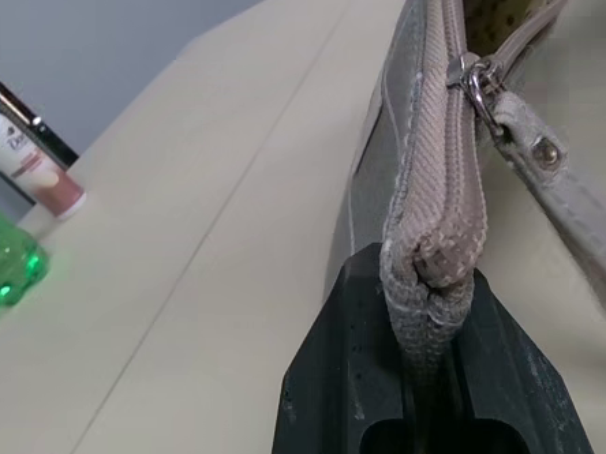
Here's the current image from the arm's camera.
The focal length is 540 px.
[request] Is the separation between the grey pull strap near (605, 254) and the camera under 20 cm? Answer yes or no.
[reply] yes
[request] I need to know which is nearer the camera, the spot at pixel (314, 47) or the spot at pixel (370, 353).
[reply] the spot at pixel (370, 353)
[request] Kindly provide the distance between the grey pull strap near (605, 254) and the spot at pixel (370, 353). Answer in centimetres.
[reply] 5.5 cm
[request] Which has the larger distance to the camera, the spot at pixel (36, 190) or the spot at pixel (477, 74)?
[reply] the spot at pixel (36, 190)
[request] Tell me how far into the scene the spot at pixel (429, 169) sits, measured from the camera. Answer in centimetres.
[reply] 7.3 cm
